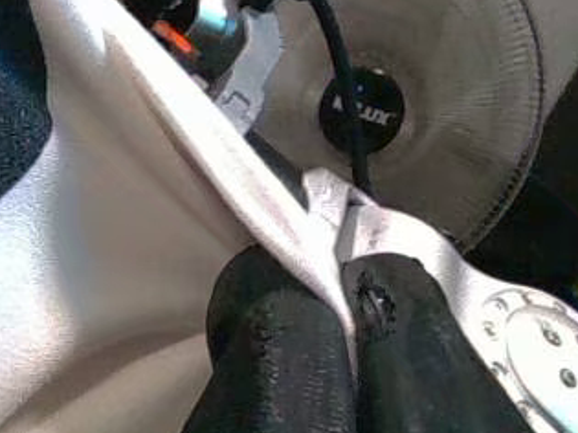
What depth would a depth sensor at the camera report for the spot at pixel column 347, row 296? No need to be exact.
Answer: ~8 centimeters
Which is further into the scene, the spot at pixel column 219, row 26 or the spot at pixel column 402, row 329?
Answer: The spot at pixel column 219, row 26
depth of the spot at pixel column 292, row 288
No need to be exact.
Answer: ~8 centimeters
What is the direct line distance between the spot at pixel column 345, row 285 and the spot at pixel column 96, row 13? No need to be exact.
Answer: ~4 centimeters
Say the depth of the spot at pixel column 66, row 68. No need to be exact.
Answer: ~9 centimeters
